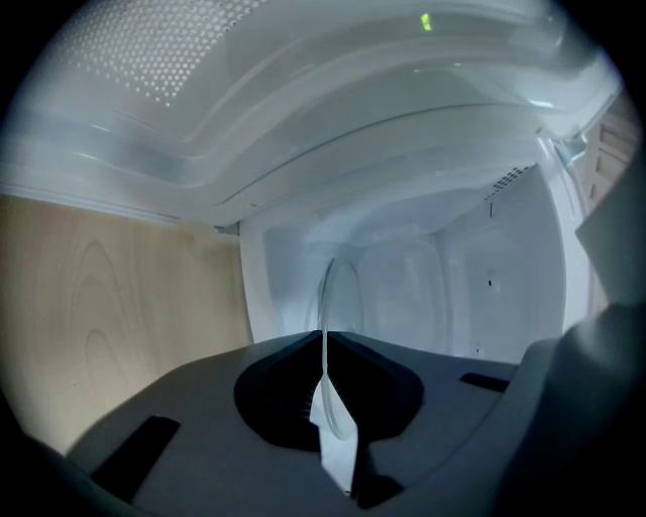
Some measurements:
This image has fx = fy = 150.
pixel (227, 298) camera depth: 0.118 m
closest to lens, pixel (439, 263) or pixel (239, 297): Pixel (239, 297)
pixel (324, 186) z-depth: 0.082 m
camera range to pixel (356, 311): 0.290 m
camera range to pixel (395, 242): 0.289 m
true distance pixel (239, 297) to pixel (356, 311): 0.227 m
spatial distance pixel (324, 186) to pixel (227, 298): 0.119 m
